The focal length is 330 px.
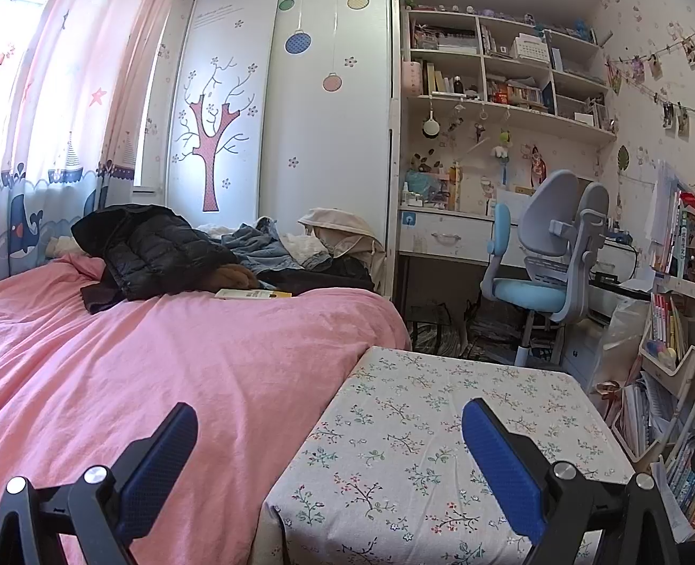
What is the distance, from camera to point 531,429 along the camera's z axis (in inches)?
17.01

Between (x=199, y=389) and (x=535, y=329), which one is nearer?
(x=199, y=389)

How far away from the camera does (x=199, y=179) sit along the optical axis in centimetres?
160.9

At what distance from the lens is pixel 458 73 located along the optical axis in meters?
1.61

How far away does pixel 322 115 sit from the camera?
1414 millimetres

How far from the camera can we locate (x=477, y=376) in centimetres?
62.2

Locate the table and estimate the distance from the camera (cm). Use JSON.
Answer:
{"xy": [436, 436], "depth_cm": 42.3}

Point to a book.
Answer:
(250, 293)

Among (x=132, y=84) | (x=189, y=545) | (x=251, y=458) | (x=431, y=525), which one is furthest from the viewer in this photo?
(x=132, y=84)

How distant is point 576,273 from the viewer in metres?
0.89

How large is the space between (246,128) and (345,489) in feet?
5.38

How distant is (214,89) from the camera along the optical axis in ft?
4.90

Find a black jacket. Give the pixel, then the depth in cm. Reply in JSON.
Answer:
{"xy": [149, 255], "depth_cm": 89.4}

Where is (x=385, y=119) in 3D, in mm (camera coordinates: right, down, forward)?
(178, -736, 1338)

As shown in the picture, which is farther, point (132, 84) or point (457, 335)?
point (457, 335)

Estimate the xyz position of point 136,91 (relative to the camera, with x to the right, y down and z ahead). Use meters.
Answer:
(-1.006, -0.976, 1.152)

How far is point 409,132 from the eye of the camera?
1.83 m

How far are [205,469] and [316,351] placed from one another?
346 mm

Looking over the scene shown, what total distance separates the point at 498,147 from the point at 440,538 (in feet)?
6.32

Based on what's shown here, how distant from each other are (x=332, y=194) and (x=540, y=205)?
896 millimetres

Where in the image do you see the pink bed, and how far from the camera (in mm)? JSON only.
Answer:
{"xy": [117, 383], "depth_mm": 382}
